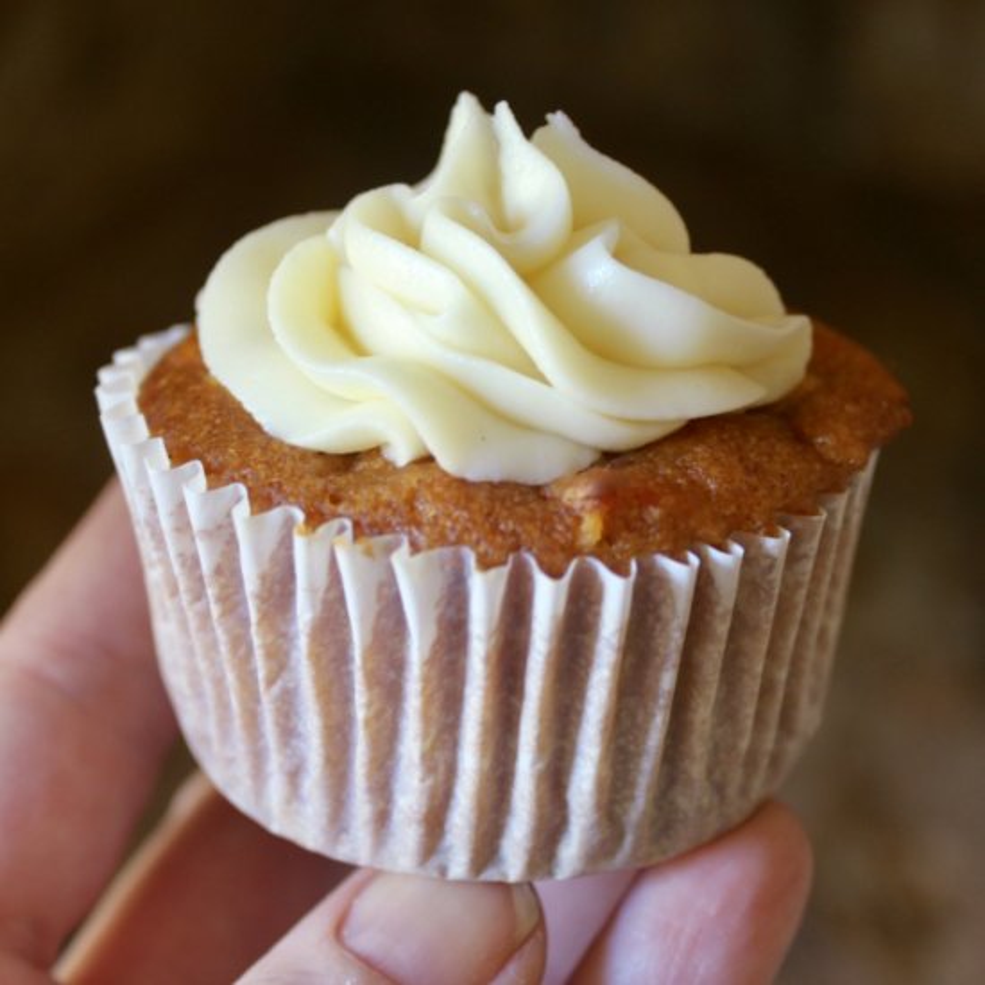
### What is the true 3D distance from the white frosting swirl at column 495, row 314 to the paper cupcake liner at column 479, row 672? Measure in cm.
around 3.1 centimetres

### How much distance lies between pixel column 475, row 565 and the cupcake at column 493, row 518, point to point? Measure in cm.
around 0.4 centimetres

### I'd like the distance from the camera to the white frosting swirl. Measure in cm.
around 16.8 centimetres

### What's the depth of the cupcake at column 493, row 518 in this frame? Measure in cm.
around 16.1 centimetres

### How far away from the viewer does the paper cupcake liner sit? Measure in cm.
around 16.5 centimetres

